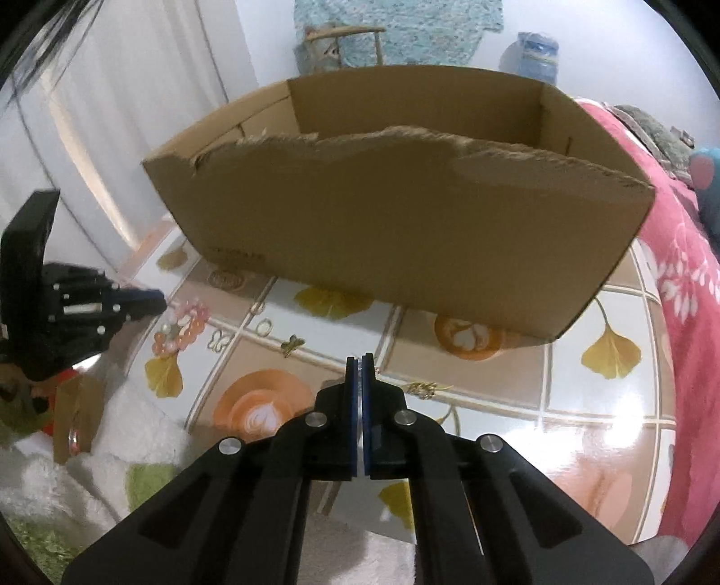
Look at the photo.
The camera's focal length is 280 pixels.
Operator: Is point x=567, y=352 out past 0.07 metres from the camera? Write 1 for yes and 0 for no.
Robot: 1
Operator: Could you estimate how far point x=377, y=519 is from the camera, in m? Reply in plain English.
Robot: From the lens, point x=377, y=519 is about 0.099 metres away.
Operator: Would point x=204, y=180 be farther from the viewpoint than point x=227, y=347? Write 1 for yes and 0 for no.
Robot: 0
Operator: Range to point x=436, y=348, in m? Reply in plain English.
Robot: In camera coordinates, point x=436, y=348 has a depth of 0.150 metres.
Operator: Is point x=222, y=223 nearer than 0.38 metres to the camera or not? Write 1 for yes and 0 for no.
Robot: 1
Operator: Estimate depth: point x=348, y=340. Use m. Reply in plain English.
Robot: The distance from the camera to point x=348, y=340 is 0.161 metres.
